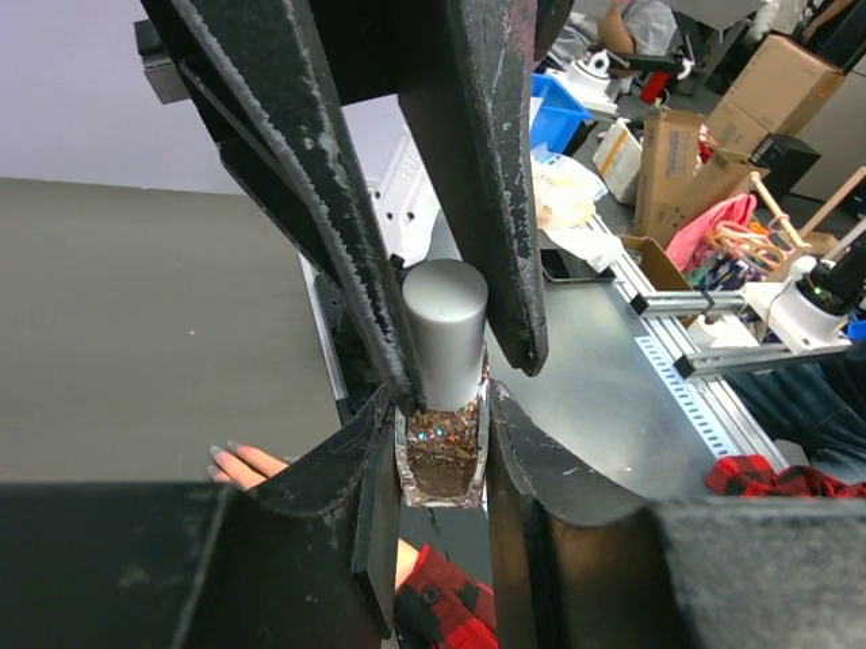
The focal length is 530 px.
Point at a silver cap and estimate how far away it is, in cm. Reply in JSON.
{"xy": [444, 325], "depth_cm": 8.8}
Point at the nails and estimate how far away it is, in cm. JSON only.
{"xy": [217, 453], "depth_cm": 46.2}
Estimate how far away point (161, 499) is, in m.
0.03
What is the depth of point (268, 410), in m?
0.51
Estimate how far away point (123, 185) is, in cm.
65.2
